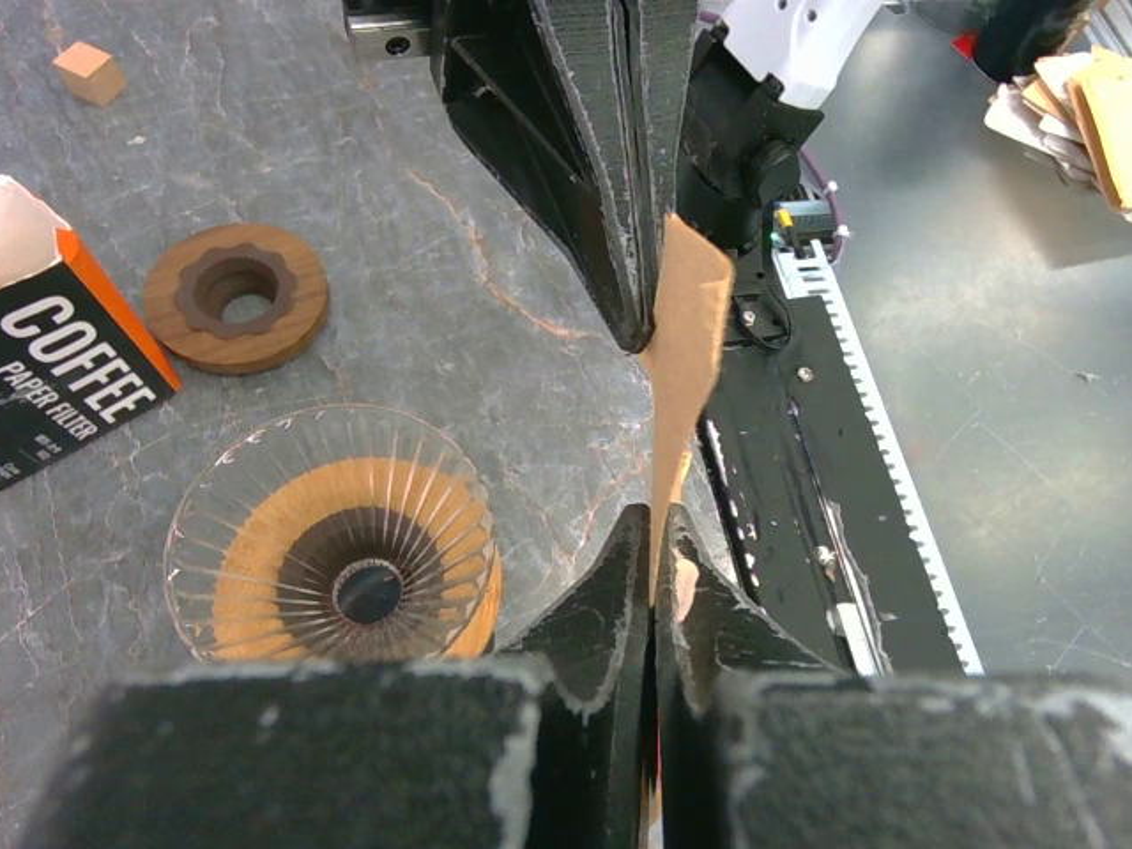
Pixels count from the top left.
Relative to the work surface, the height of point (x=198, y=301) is 2 cm.
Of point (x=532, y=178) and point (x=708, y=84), point (x=532, y=178) is higher.
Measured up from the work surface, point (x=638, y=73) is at 33 cm.
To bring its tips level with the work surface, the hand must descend 30 cm.
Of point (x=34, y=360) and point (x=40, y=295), point (x=34, y=360) is lower.
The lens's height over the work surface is 44 cm.
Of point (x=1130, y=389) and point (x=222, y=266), point (x=1130, y=389) is lower.
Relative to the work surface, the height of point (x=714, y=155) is 11 cm.
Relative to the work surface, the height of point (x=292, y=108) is 0 cm.
